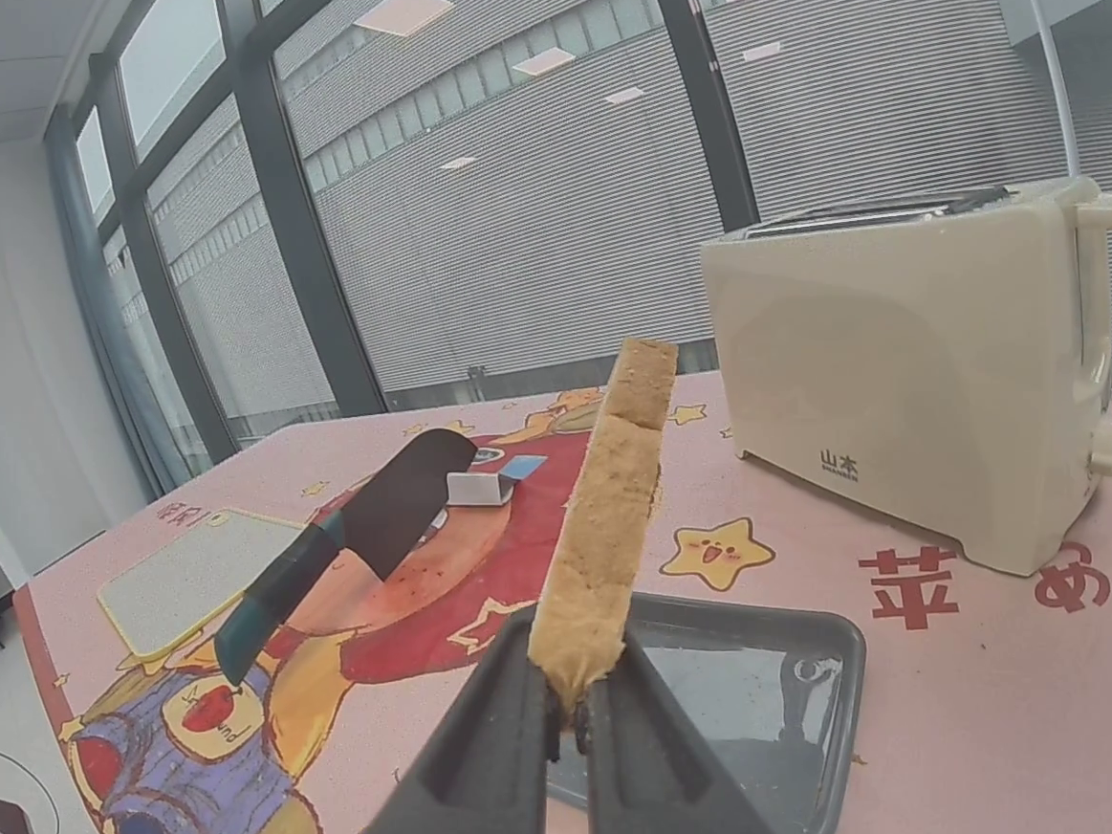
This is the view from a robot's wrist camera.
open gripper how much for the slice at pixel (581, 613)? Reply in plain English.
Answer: 1.4 cm
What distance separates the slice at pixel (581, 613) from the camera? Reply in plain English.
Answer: Around 7.1 cm.
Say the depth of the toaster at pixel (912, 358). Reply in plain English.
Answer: It's roughly 19.7 cm from the lens.
